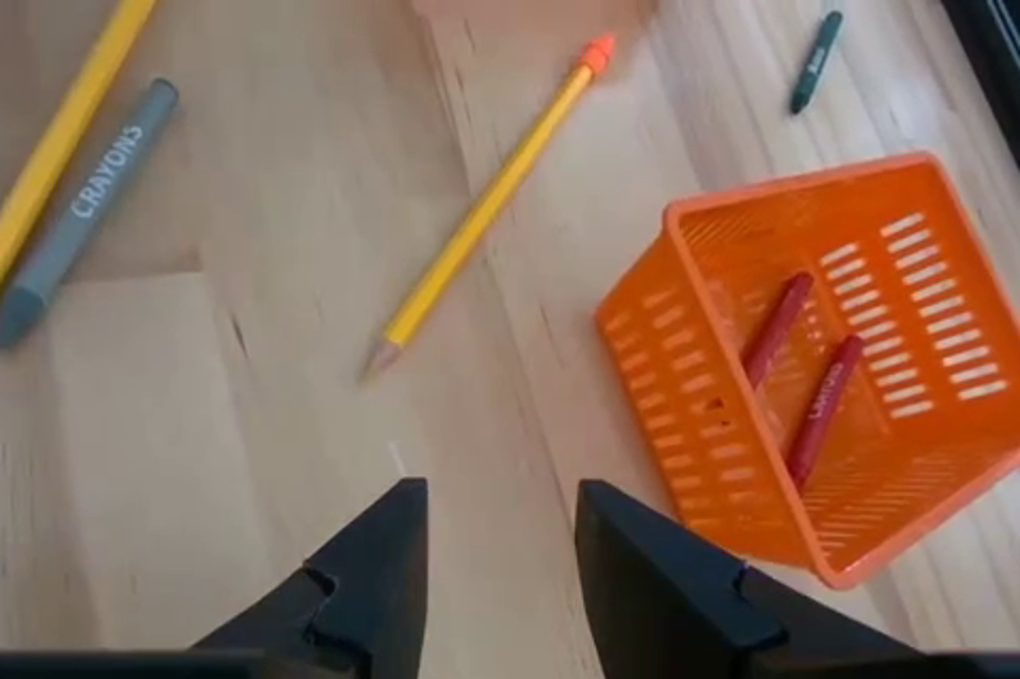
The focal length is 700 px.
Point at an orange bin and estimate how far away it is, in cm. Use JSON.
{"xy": [948, 416], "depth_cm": 27.1}
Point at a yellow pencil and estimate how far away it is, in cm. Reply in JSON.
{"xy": [593, 62], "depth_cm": 27.0}
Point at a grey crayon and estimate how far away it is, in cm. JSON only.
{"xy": [26, 301], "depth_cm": 16.5}
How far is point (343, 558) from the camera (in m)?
0.08
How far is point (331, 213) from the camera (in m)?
0.21
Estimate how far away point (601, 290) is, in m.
0.25
